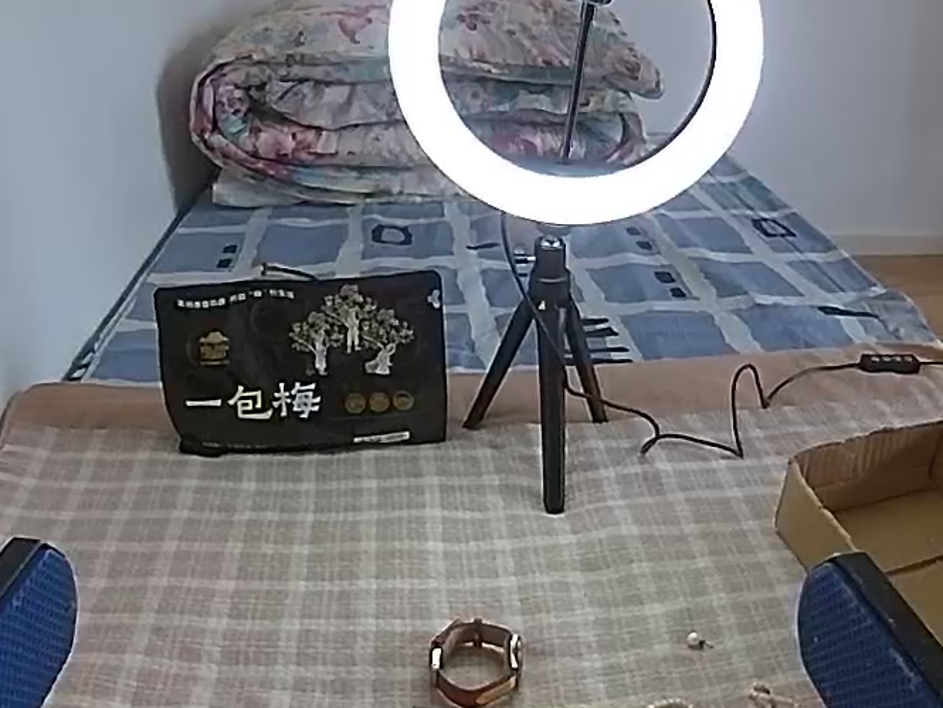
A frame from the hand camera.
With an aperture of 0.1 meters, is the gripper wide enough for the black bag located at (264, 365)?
no
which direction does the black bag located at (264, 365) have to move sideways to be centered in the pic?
right
